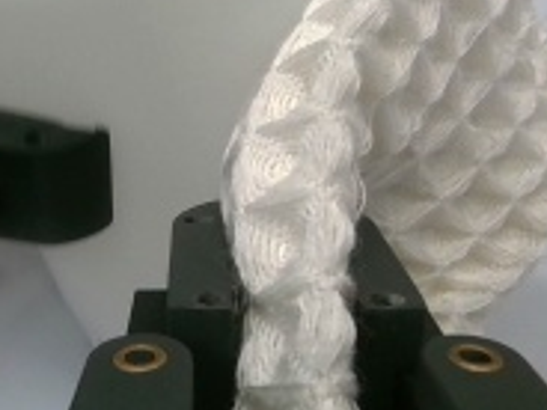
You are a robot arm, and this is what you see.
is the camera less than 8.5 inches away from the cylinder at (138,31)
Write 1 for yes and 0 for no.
1
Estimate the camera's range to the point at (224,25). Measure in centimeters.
12.8
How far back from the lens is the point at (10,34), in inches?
4.7
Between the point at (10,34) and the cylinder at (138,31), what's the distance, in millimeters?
25
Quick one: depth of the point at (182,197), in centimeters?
13.9
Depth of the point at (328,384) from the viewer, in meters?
0.072
